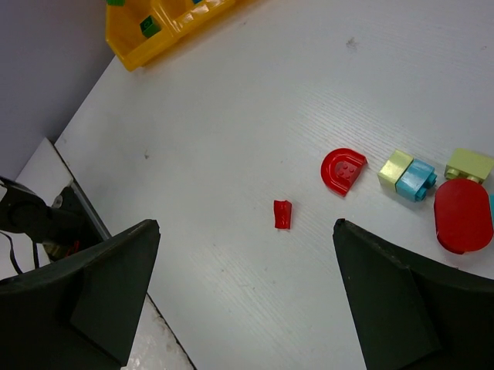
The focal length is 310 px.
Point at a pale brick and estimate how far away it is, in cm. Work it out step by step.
Position in the image: (468, 163)
Opposite edges: (467, 179), (471, 150)
Span in the image = √((471 - 467)² + (179 - 150)²) = 29 px
Physical span ≈ 2.5 cm
Depth = focal length × physical span / span in the image = 310 × 2.5 / 29 = 26.7 cm
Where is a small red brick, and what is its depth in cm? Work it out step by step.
Position in the image: (283, 215)
Opposite edges: (282, 200), (282, 229)
Span in the image = 229 - 200 = 29 px
Physical span ≈ 3.3 cm
Depth = focal length × physical span / span in the image = 310 × 3.3 / 29 = 35.3 cm
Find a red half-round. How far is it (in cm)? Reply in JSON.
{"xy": [343, 170], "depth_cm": 32.9}
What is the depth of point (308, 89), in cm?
40.1
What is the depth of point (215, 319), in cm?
37.1
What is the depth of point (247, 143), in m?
0.424
